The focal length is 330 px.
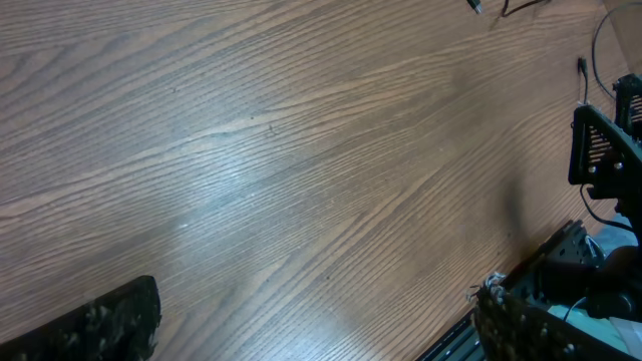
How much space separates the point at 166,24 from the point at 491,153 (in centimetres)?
49.0

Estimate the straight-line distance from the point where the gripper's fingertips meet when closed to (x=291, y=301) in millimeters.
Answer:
291

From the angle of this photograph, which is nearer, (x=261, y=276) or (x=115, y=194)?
(x=115, y=194)

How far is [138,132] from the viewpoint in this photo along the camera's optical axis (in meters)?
0.32

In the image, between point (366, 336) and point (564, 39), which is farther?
point (564, 39)

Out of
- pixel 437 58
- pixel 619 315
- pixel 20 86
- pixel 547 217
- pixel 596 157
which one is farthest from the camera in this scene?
pixel 547 217

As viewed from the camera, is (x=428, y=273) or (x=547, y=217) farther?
(x=547, y=217)

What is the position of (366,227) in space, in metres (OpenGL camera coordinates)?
(0.056, -0.059, -0.416)

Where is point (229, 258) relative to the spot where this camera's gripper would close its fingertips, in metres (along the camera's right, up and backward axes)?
(-0.097, -0.048, -0.249)

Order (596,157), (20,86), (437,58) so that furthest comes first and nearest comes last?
(437,58) → (596,157) → (20,86)

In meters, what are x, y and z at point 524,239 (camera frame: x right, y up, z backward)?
(0.331, -0.096, -0.531)

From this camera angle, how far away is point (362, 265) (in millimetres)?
407

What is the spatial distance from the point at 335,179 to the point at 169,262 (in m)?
0.20

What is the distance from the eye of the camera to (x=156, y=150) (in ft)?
1.08

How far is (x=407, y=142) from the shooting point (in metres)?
0.46

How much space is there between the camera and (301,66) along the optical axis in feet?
1.33

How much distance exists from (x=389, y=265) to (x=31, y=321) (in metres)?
0.36

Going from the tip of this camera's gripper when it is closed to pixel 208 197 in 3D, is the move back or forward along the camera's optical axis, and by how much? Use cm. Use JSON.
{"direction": "forward", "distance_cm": 24.8}

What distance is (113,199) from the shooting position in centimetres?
30.9

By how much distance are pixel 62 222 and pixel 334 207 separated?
27.2cm

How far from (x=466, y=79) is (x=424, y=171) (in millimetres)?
183

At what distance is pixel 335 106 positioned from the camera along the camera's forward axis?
1.371 feet

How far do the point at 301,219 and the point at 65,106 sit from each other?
257 mm

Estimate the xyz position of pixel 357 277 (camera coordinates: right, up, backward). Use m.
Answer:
(0.044, -0.119, -0.402)

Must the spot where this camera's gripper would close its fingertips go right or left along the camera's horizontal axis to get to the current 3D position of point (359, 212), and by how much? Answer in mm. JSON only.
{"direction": "right", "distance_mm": 48}

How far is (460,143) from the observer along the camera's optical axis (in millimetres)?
499

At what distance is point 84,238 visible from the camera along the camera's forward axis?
29.6cm
